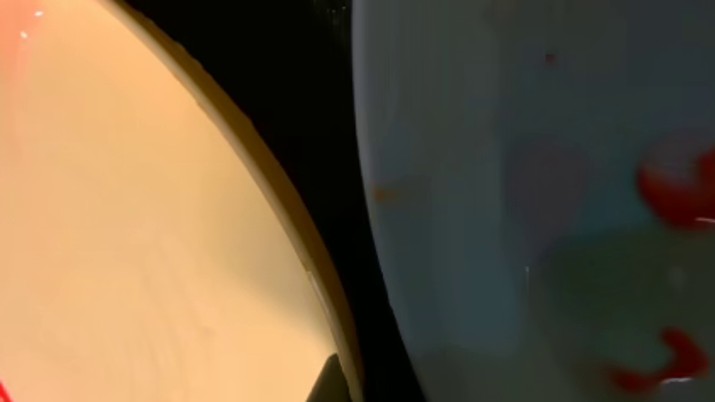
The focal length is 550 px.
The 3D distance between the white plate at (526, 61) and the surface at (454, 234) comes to 2.7 centimeters.
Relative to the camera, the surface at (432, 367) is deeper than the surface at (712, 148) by 2.2 centimeters.
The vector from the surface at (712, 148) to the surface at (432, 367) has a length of 5.1 centimeters.
